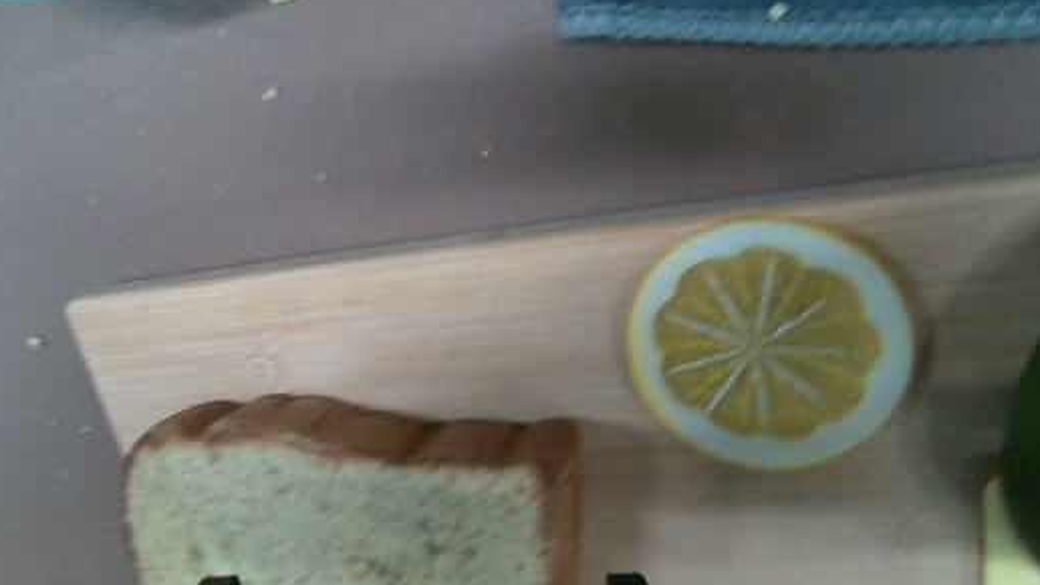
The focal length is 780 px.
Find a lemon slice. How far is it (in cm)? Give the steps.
Location: (770, 341)
Edge pixels: (627, 343), (914, 343)
Apparent span = 914 - 627 = 287 px
Real span ≈ 5.9 cm
Distance = focal length · real span / apparent span = 780 · 5.9 / 287 = 16.0 cm
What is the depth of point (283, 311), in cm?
21.6
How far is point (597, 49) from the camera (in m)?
0.175
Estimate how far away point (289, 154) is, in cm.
21.1
